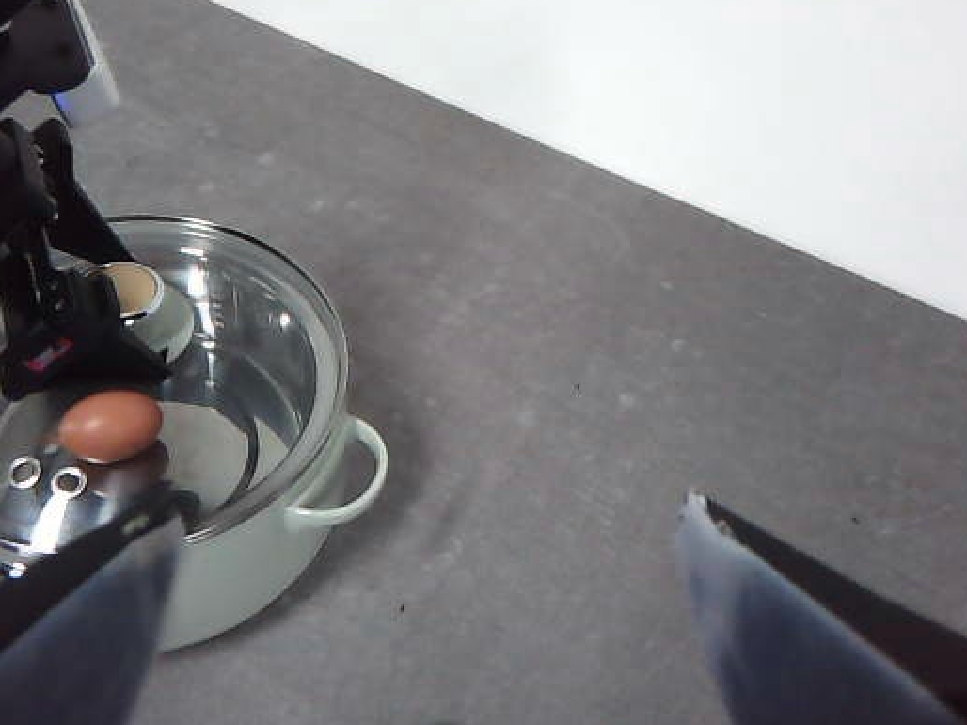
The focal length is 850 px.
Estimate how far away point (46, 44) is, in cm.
32.7
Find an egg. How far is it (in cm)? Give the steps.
Position in the image: (111, 426)
Opposite edges: (110, 390), (110, 462)
Span in pixels = 462 - 390 = 72 px
Actual span ≈ 3.9 cm
Depth = focal length * actual span / span in pixels = 850 * 3.9 / 72 = 46.0 cm
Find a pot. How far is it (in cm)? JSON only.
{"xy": [258, 435], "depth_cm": 56.5}
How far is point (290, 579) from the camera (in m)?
0.505
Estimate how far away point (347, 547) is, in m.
0.566
